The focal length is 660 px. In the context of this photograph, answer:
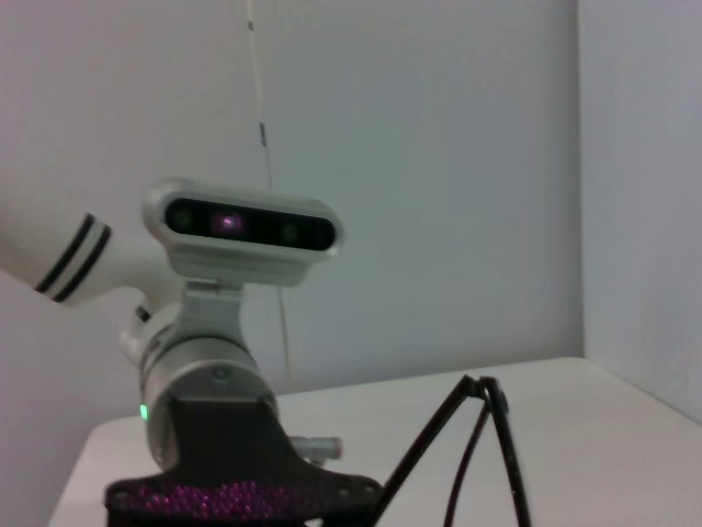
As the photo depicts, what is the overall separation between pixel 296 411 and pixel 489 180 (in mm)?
348

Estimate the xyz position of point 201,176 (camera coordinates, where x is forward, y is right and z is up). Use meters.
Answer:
(0.701, -0.165, 0.094)

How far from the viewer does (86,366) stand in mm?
720

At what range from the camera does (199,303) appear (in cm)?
32.6

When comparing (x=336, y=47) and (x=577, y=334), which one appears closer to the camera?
(x=336, y=47)

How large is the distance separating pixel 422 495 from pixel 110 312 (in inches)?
14.98

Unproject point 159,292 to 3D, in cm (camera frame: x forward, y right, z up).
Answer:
(41.1, -12.3, -1.7)

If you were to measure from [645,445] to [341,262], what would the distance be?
1.188 ft

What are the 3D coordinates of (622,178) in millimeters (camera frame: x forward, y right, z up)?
(729, 287, 95)

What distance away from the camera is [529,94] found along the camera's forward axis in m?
0.775

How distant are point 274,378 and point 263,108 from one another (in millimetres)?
307

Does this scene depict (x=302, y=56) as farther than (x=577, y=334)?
No

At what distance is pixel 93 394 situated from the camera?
2.391ft

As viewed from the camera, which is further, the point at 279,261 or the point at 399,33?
the point at 399,33

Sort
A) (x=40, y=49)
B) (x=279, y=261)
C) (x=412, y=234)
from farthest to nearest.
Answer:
(x=412, y=234) > (x=40, y=49) > (x=279, y=261)

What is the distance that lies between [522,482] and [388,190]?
0.346 m

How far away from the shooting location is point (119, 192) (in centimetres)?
68.6

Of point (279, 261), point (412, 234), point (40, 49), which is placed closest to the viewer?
point (279, 261)

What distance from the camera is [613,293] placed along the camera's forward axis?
77.2cm

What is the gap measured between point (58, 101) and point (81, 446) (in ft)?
1.211

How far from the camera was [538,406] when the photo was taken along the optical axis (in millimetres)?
723

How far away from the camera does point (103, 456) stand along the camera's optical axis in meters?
0.652

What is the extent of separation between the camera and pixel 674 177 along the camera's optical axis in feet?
2.121
